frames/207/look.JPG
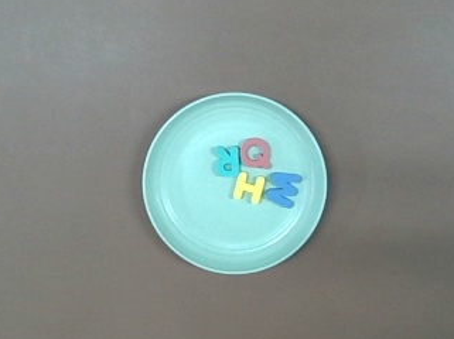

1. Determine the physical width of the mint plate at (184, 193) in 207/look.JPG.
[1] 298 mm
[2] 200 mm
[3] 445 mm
2
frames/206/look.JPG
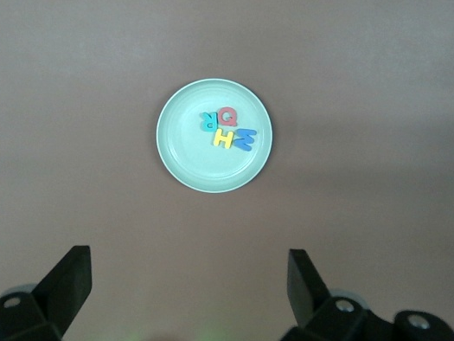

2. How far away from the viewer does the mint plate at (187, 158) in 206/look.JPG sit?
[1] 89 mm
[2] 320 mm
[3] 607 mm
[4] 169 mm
3
